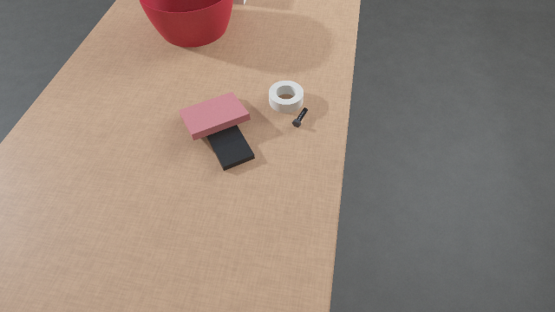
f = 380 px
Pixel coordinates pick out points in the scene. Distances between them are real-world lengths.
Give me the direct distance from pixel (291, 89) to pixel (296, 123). 7.1 cm
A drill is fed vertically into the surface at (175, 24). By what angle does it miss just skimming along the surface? 10 deg
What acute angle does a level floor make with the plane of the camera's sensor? 37 deg
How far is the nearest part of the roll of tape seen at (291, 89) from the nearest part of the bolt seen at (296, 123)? 0.9 cm
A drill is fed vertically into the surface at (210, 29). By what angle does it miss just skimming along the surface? 16 deg
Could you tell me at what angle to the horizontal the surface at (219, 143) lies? 0 deg
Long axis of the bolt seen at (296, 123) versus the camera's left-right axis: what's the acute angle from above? 63 deg
